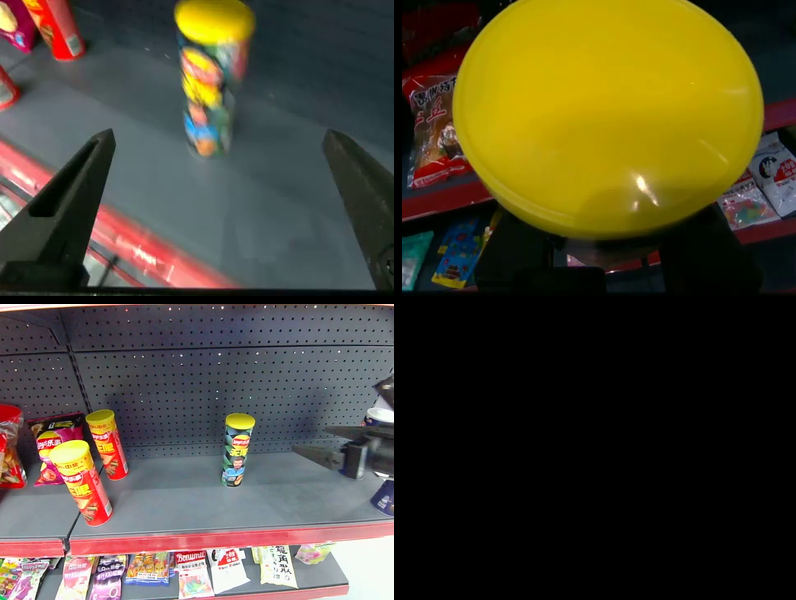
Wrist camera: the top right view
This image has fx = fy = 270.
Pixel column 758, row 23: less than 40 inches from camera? yes
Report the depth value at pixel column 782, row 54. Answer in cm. About 51.2 centimeters from the camera.
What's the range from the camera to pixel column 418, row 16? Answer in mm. I'd estimate 544 millimeters.
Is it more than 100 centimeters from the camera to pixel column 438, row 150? no
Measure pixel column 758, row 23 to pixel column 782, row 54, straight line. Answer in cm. 13.9 centimeters
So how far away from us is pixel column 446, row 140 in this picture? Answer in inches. The camera is 18.5 inches from pixel column 446, row 140.
